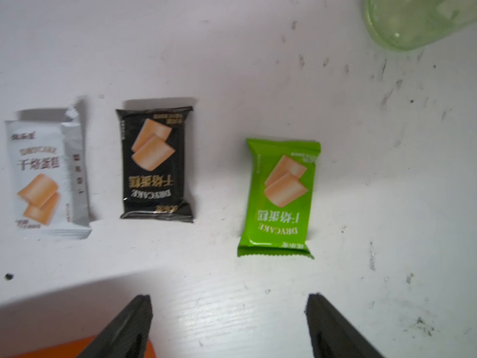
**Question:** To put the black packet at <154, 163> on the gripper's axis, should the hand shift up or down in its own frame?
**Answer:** The gripper should go up.

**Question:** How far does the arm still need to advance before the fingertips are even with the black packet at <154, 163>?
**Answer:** About 7.2cm, forward only.

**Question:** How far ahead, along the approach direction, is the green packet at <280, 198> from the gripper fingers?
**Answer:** Approx. 6.4cm.

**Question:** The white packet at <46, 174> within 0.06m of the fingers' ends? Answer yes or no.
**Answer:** No.

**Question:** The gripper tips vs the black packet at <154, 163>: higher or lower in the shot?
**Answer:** In the shot, the gripper tips appear lower than the black packet at <154, 163>.

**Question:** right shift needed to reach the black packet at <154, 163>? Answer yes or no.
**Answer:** No.

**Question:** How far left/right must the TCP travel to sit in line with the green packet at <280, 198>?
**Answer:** Probably 3.6cm to the right.

